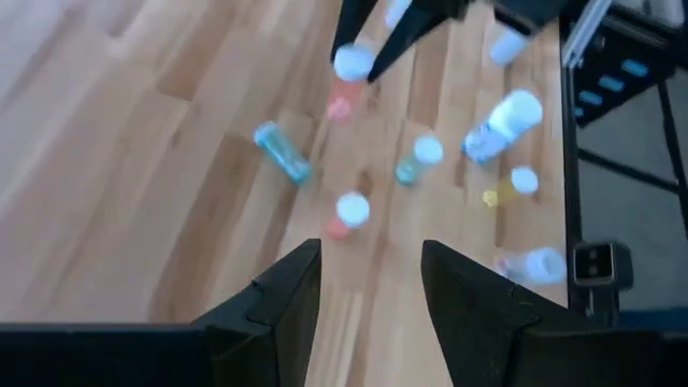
1. Any idea how wide the white bottle located at (514, 117) is?
Around 0.039 m
2. How long is the white bottle located at (514, 117), as best you can tell?
Around 0.094 m
